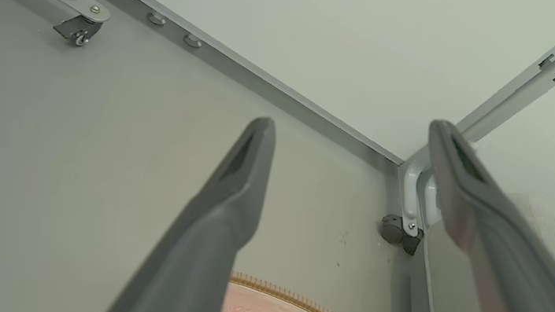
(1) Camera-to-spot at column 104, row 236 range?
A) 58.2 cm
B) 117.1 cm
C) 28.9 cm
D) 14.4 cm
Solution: A
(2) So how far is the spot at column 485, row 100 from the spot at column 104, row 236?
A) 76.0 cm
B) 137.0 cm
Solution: A
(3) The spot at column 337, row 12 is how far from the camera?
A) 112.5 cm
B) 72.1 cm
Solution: B
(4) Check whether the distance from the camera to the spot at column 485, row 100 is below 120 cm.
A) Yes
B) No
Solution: A
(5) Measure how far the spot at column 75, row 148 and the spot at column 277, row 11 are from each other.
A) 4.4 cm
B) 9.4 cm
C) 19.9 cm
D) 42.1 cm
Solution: D
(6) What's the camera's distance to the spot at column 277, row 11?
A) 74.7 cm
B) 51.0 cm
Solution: A
